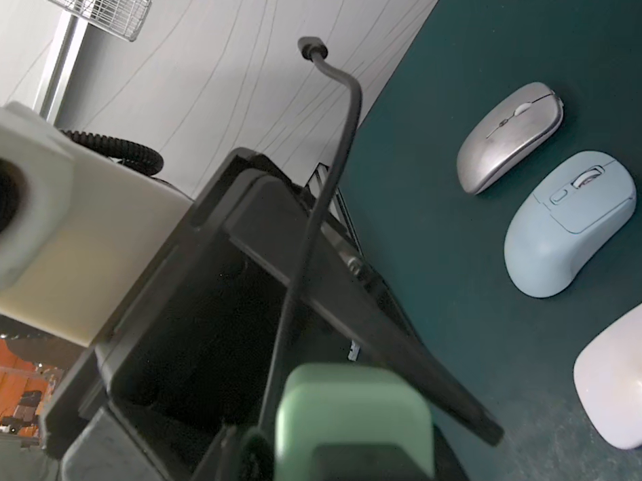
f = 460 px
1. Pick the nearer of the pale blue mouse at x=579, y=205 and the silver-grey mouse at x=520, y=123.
The pale blue mouse
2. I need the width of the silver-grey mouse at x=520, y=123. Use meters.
0.053 meters
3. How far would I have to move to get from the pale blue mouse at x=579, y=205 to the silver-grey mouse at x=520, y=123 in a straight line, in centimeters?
10.3 centimeters
